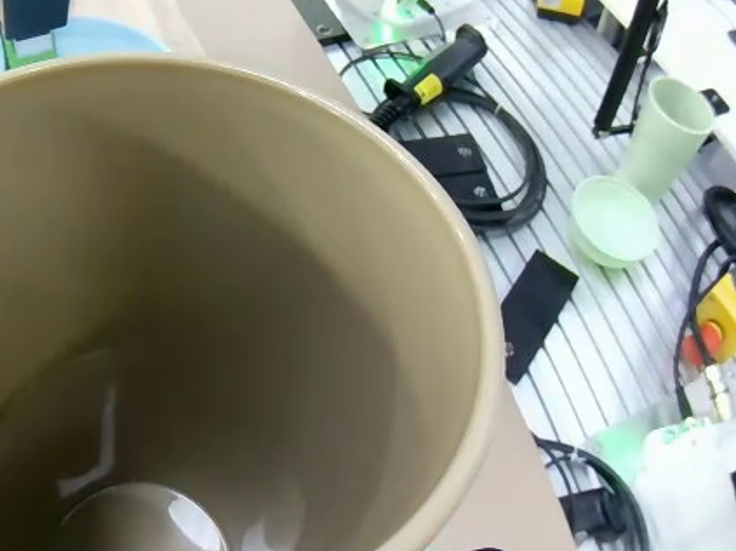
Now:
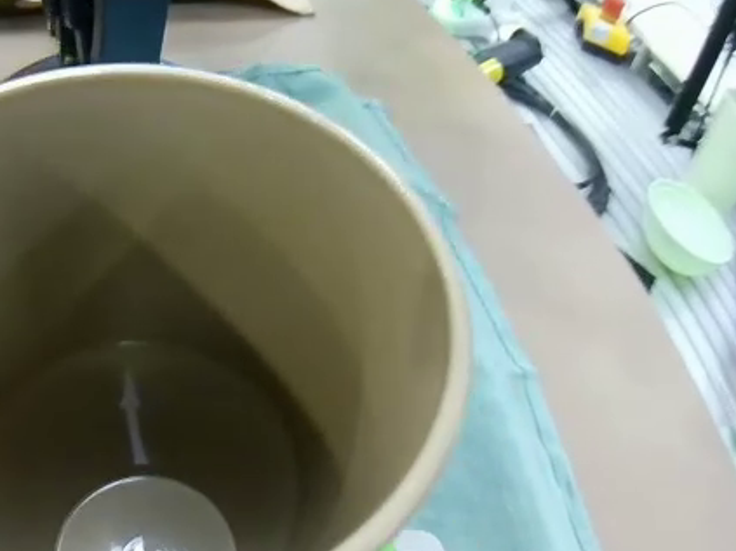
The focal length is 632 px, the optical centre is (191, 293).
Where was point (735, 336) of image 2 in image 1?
[663, 314]
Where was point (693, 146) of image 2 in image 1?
[629, 131]
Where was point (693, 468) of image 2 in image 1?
[511, 504]
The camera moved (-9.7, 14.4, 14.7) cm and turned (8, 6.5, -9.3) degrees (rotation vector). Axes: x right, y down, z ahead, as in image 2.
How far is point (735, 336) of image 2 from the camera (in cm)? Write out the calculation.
Match in image 1: (663, 314)
Lens distortion: too large to triangulate
Depth ~ 46.1 cm
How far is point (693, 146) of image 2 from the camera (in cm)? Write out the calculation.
Match in image 1: (629, 131)
Lens distortion: too large to triangulate
Depth ~ 54.3 cm
